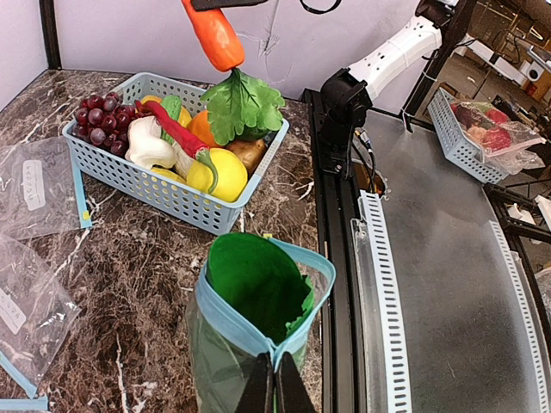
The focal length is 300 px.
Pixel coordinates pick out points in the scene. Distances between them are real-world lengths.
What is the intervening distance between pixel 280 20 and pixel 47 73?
0.611 meters

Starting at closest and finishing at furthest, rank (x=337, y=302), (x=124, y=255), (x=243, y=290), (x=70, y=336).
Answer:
(x=243, y=290) < (x=70, y=336) < (x=124, y=255) < (x=337, y=302)

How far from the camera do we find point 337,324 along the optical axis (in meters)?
0.351

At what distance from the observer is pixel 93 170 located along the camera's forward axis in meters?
0.388

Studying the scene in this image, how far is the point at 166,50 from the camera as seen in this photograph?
0.646 metres

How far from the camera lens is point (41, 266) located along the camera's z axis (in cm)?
30.2

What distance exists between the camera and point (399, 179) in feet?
1.865

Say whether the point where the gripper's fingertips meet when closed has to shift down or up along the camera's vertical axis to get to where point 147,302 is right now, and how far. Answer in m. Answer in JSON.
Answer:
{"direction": "down", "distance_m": 0.058}

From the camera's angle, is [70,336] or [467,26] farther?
[467,26]

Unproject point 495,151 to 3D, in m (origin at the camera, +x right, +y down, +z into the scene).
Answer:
(0.537, -0.134, 0.546)

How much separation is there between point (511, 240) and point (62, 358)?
889 mm

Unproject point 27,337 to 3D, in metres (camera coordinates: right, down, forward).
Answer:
(-0.283, 0.153, 0.244)

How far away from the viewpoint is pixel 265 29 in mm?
607

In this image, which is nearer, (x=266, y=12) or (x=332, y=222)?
(x=332, y=222)

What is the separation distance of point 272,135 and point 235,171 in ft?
0.491

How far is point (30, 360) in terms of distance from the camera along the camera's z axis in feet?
0.753

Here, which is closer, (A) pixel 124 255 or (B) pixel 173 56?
(A) pixel 124 255

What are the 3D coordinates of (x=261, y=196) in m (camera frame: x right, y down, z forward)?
(-0.011, -0.017, 0.458)

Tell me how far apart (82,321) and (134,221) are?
0.155 m

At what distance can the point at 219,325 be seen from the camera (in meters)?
0.100

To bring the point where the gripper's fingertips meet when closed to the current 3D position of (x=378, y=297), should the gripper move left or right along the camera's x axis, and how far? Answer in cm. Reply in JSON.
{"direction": "right", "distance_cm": 15.4}

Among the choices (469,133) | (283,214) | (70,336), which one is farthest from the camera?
(469,133)

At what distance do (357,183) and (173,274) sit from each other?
0.358m

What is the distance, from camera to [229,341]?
0.097 metres

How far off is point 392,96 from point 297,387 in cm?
80.1

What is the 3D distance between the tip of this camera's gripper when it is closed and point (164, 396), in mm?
248

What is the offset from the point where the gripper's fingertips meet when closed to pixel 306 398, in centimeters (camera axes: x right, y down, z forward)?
(0.7, -0.6, -2.9)
